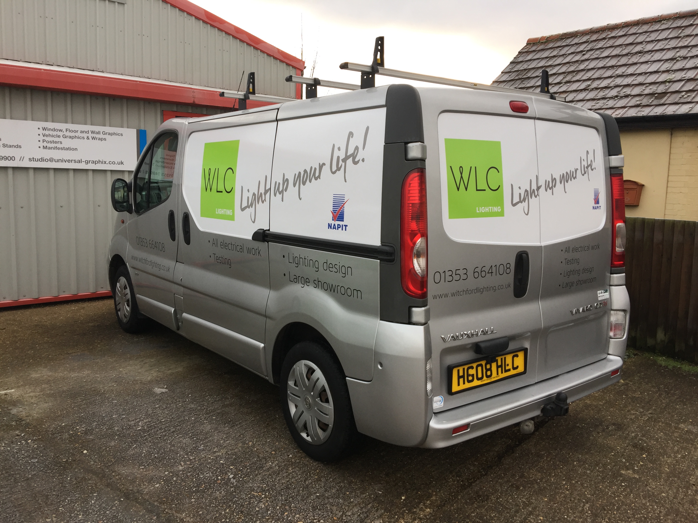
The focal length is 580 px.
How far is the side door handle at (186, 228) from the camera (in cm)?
403.5
